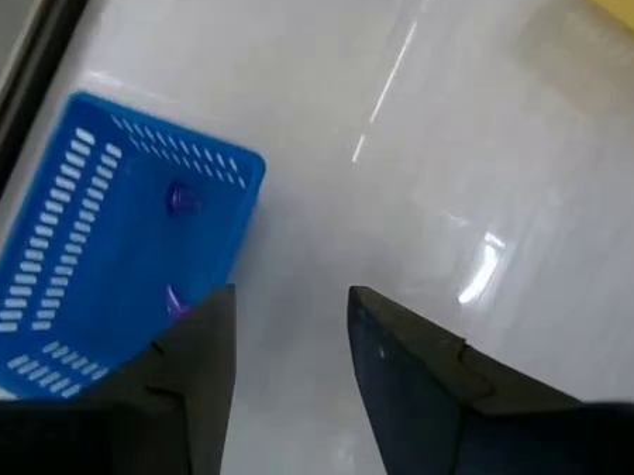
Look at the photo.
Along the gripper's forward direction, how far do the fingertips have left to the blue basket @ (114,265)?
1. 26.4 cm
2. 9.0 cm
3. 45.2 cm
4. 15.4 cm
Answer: 4
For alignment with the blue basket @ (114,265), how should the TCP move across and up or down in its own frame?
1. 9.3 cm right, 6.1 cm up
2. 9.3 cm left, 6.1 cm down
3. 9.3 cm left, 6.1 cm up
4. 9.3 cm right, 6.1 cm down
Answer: 2
